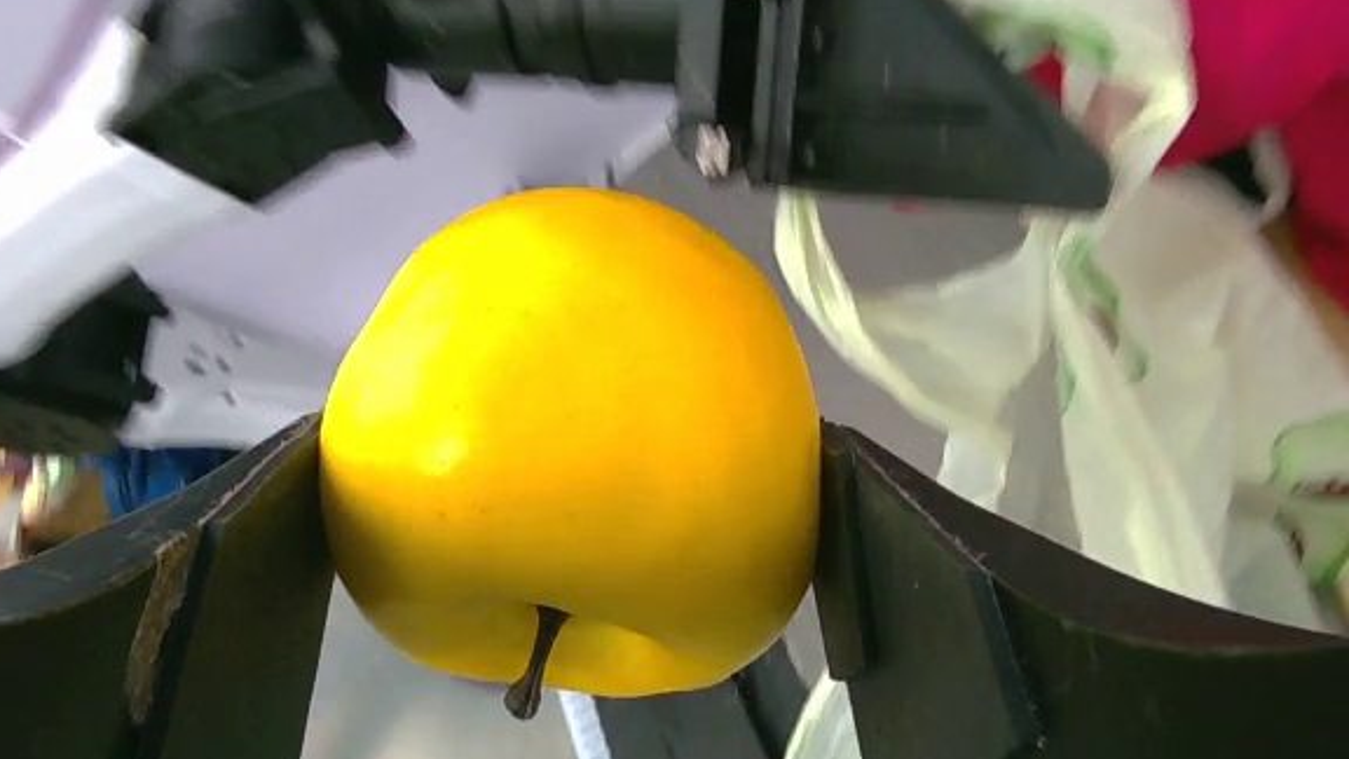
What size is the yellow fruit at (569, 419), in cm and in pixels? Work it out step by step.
Actual span ≈ 7.4 cm
Opposite edges: (563, 688), (576, 187)
Span in the image = sqrt((576 - 563)^2 + (688 - 187)^2) = 501 px
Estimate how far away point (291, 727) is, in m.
0.113
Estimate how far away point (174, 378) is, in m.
0.462
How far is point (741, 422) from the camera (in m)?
0.117
